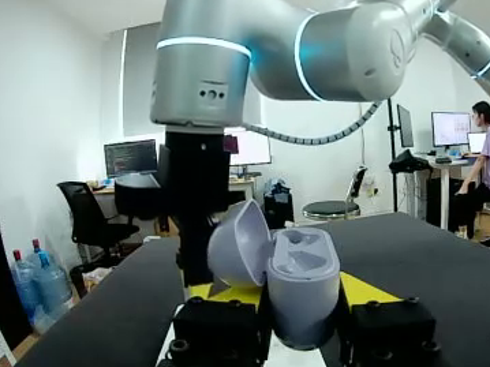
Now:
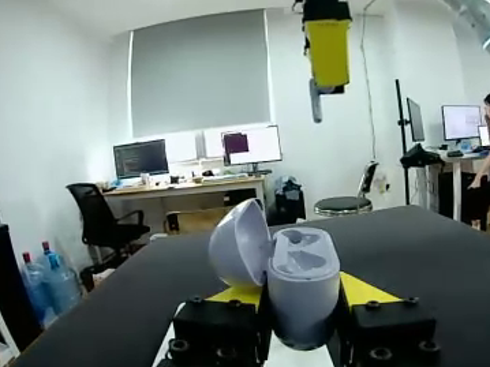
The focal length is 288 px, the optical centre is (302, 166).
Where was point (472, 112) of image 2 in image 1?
[461, 119]
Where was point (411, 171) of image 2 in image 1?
[399, 176]
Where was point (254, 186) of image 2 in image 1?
[243, 188]
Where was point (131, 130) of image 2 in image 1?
[122, 129]
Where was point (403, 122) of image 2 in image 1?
[392, 127]
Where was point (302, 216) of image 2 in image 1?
[290, 219]
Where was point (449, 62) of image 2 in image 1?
[440, 69]
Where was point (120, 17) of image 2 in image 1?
[116, 14]
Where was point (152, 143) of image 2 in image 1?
[142, 143]
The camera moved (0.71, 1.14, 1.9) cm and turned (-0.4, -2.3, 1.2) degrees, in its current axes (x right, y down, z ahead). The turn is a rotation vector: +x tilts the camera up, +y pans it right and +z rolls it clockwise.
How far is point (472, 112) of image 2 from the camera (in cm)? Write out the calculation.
Same point in image 1: (461, 119)
Lens distortion: too large to triangulate
Depth by eye ≈ 262.1 cm
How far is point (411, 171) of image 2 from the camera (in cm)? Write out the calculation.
Same point in image 1: (399, 176)
Lens distortion: too large to triangulate
Depth by eye ≈ 284.1 cm
